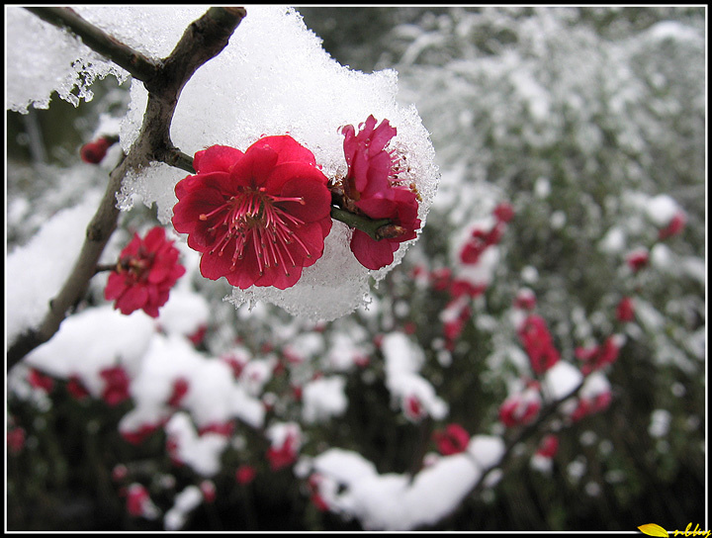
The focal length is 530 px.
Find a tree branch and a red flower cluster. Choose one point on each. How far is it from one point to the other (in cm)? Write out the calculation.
Tree branch: pixel (140, 150), depth ≈ 10.0 cm
Red flower cluster: pixel (254, 213), depth ≈ 9.7 cm
Difference in the image plane ≈ 2.5 cm
Depth difference = 10.0 - 9.7 = 0.3 cm
Straight-line distance = sqrt(difference in the image plane^2 + depth difference^2) = sqrt(2.5^2 + 0.3^2) = 2.5 cm
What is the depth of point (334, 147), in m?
0.101
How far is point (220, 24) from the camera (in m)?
0.088
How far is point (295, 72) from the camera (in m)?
0.111
